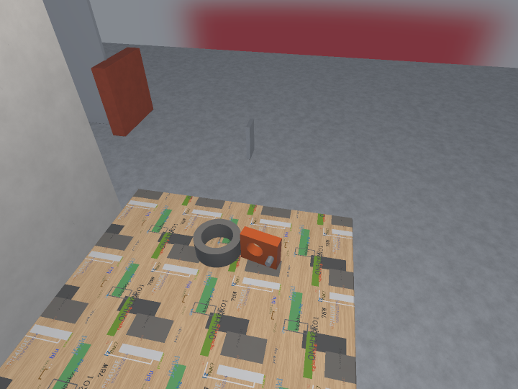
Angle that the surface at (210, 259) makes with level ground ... 90°
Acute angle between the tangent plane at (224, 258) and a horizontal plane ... 90°
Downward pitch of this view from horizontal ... 40°
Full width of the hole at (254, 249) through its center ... 4.1 centimeters
